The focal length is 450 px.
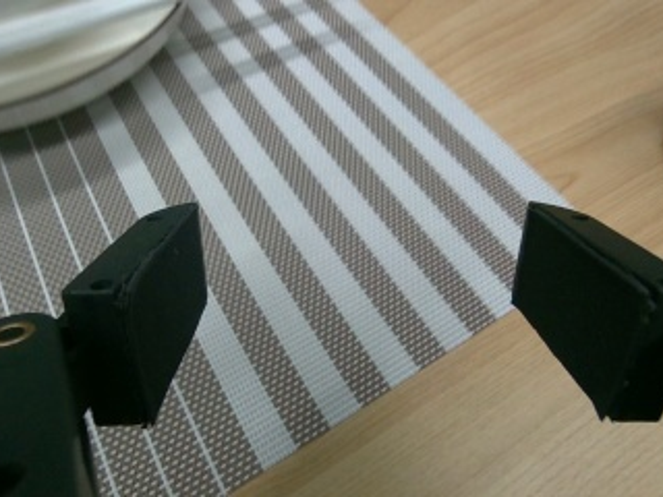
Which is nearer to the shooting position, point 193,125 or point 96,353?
point 96,353

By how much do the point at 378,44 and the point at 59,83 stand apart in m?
0.146

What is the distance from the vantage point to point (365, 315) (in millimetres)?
155

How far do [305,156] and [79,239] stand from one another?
92 millimetres

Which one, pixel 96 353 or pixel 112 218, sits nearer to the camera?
pixel 96 353

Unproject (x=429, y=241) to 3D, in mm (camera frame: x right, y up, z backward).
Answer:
(37, 3, -171)

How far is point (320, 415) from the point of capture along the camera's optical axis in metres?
0.138

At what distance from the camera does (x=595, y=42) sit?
0.782 ft

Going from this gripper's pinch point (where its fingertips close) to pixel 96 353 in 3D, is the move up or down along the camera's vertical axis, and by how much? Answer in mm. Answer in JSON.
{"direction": "down", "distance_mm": 22}

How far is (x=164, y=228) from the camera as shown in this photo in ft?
0.302

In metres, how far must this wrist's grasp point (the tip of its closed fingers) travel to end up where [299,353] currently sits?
0.058

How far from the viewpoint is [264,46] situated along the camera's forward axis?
222mm

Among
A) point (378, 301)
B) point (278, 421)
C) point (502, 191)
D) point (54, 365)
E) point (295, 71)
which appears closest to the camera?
point (54, 365)

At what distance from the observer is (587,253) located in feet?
0.275

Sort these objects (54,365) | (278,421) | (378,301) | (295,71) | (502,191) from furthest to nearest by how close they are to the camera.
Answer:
1. (295,71)
2. (502,191)
3. (378,301)
4. (278,421)
5. (54,365)

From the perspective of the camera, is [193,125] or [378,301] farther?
[193,125]

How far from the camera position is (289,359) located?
0.146 m

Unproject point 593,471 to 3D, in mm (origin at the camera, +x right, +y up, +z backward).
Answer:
(79, -67, -134)

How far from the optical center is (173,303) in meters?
0.089

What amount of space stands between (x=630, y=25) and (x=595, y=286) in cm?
24.1

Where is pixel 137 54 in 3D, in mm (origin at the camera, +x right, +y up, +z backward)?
(-77, 77, -177)

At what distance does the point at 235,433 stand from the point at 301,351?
32 millimetres

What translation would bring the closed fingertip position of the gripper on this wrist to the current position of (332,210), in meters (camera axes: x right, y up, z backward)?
(-0.005, 0.010, -0.068)

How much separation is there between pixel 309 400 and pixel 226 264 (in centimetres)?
5.7

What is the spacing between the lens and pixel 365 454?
13.3cm

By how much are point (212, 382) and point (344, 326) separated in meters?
0.046

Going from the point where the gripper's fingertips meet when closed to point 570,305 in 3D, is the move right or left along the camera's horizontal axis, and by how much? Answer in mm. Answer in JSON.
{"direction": "right", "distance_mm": 42}
